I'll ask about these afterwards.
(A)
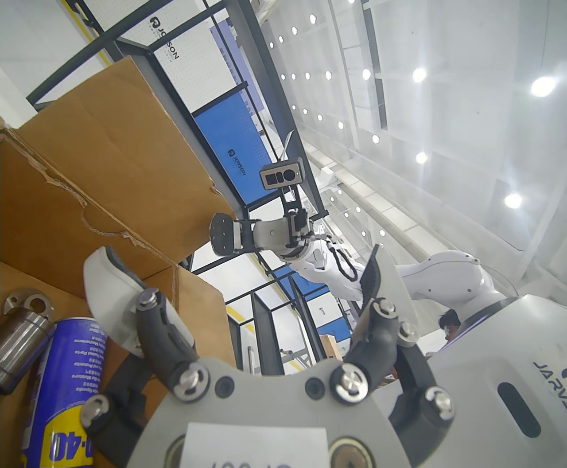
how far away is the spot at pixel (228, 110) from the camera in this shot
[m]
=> 2.46
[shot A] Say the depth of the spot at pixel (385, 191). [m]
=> 5.44
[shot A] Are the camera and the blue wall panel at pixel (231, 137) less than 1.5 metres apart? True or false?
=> False
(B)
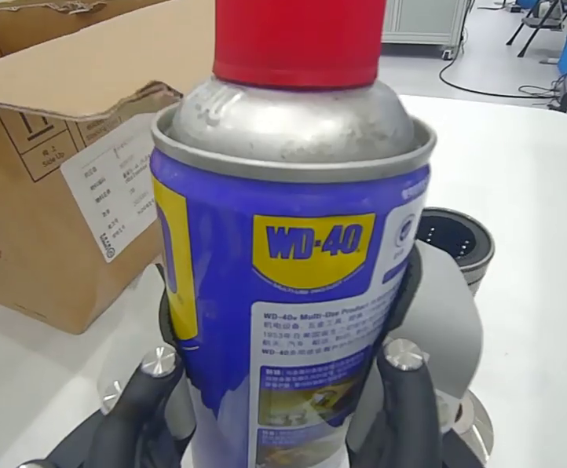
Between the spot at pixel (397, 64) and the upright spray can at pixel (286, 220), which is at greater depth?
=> spot at pixel (397, 64)
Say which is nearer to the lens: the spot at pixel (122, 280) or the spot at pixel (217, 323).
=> spot at pixel (217, 323)
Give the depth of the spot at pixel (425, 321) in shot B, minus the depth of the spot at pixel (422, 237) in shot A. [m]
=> -4.66
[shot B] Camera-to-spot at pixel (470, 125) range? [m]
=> 0.46
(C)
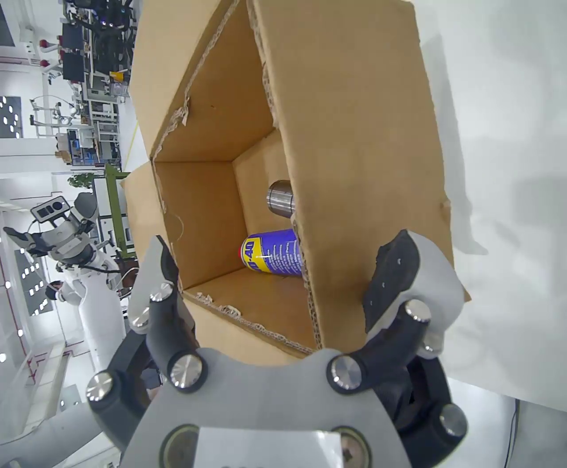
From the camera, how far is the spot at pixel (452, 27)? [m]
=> 0.16
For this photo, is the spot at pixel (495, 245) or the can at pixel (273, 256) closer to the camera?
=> spot at pixel (495, 245)
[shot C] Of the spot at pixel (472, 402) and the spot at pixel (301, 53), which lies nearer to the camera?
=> spot at pixel (301, 53)
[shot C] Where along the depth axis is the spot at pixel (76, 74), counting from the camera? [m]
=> 3.33
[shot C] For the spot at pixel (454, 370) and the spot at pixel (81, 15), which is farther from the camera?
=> spot at pixel (81, 15)
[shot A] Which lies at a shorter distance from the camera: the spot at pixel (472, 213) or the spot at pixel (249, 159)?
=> spot at pixel (249, 159)
